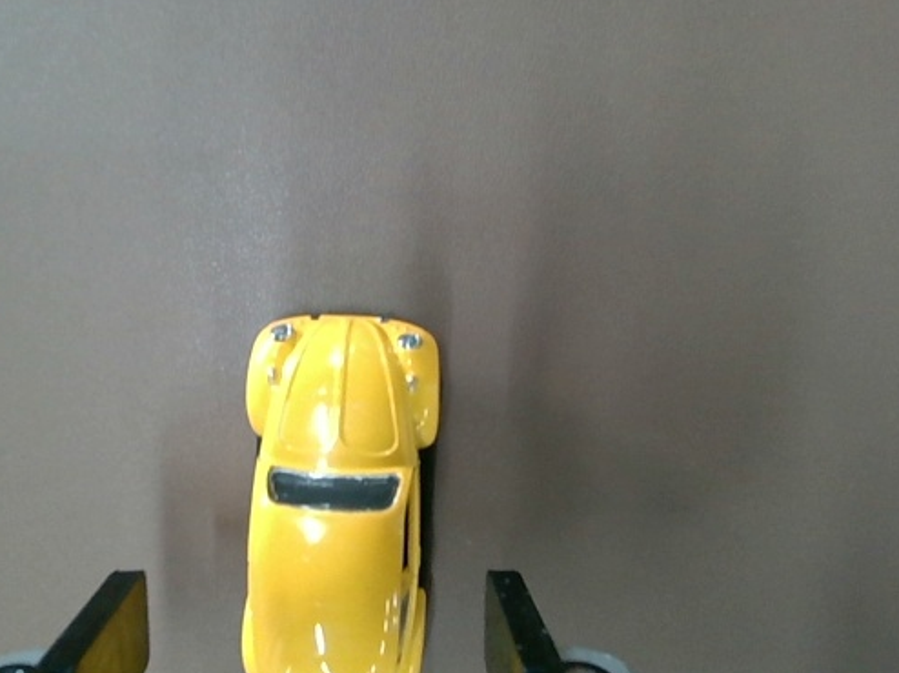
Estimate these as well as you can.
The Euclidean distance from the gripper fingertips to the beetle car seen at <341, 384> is 2.0 in.
